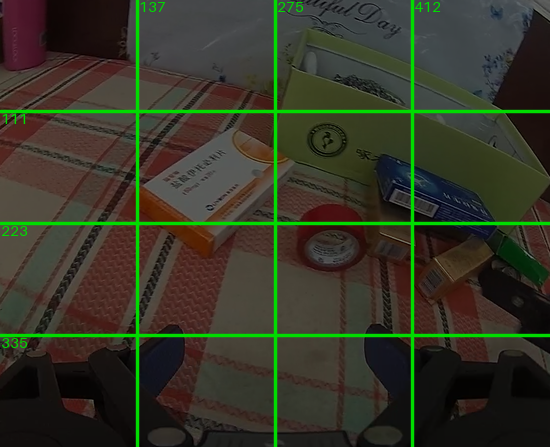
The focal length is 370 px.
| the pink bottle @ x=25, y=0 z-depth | 31.4 centimetres |
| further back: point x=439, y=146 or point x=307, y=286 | point x=439, y=146 |
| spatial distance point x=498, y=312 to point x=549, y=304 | 14.1 centimetres |
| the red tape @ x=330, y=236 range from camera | 23.4 centimetres |
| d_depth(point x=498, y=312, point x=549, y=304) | 12.4 centimetres |
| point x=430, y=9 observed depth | 34.7 centimetres |
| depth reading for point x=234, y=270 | 23.3 centimetres |
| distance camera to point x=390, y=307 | 24.0 centimetres |
